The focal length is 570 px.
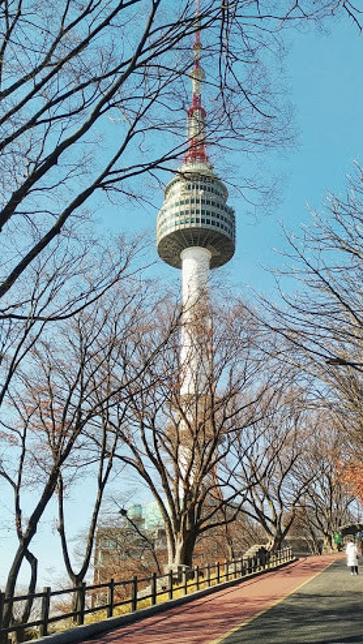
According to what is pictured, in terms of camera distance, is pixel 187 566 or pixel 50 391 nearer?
pixel 50 391

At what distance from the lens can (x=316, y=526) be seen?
57228mm

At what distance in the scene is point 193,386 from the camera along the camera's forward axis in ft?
81.1

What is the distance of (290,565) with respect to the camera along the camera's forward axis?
3638 centimetres

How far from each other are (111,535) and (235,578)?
795 inches

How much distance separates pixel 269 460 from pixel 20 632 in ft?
63.4

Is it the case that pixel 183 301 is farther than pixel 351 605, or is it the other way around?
pixel 183 301

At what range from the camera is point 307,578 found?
2404 cm

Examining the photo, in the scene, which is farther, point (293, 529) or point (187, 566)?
point (293, 529)

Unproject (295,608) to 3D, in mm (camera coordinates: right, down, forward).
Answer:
(2827, 7097, 13766)

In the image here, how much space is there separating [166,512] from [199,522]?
1.55 meters

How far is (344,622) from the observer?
11212 mm

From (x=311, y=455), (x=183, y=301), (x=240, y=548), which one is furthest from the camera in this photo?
(x=240, y=548)

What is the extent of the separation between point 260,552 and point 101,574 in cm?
1895

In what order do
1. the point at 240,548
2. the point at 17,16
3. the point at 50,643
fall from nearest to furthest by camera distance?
the point at 17,16, the point at 50,643, the point at 240,548

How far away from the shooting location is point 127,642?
32.9 feet

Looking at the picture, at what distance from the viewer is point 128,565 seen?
45.2 m

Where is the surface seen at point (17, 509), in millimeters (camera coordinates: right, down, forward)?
(-5690, 6518, 19694)

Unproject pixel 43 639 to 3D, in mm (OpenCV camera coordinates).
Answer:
(-2333, 5384, 9473)

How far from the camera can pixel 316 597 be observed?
16159mm

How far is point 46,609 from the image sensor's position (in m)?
10.6

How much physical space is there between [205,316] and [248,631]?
48.4 ft

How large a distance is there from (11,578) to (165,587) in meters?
5.96
